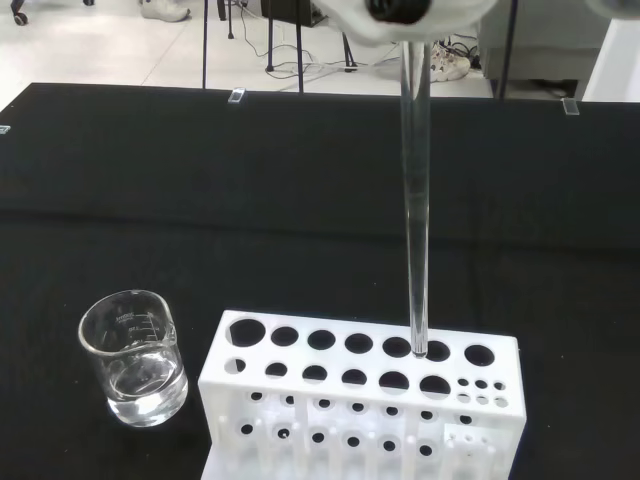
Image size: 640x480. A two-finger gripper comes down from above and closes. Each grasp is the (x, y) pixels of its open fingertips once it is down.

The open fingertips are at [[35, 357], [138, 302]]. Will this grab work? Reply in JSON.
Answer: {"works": false, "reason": "slips"}

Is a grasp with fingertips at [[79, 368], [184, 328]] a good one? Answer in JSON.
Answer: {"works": true}

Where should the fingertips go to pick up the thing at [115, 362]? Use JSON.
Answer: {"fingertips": [[74, 367], [187, 325]]}

